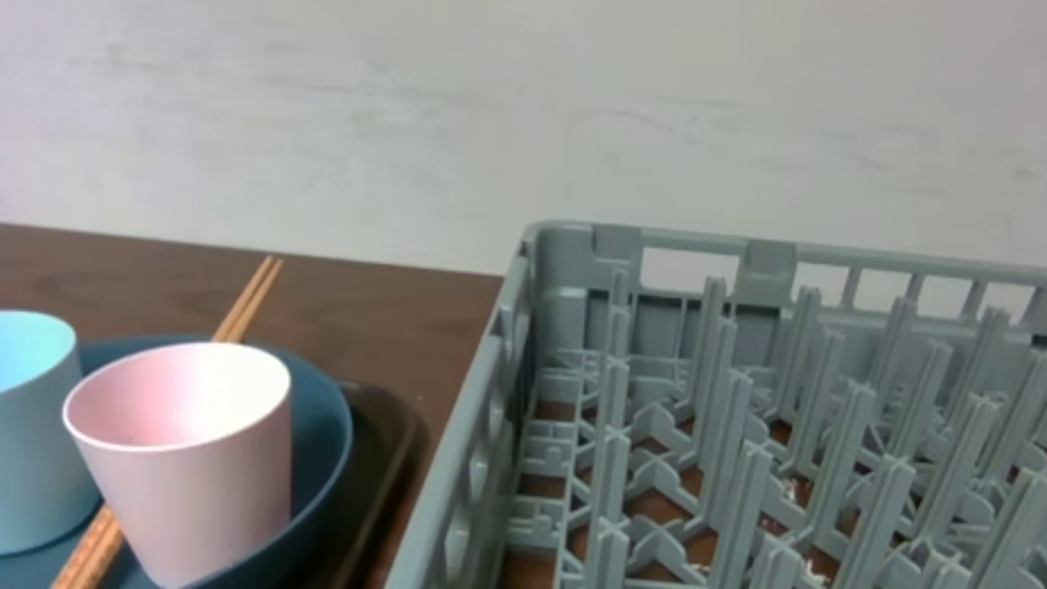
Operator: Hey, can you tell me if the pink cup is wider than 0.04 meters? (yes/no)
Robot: yes
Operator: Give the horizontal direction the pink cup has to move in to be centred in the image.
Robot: right
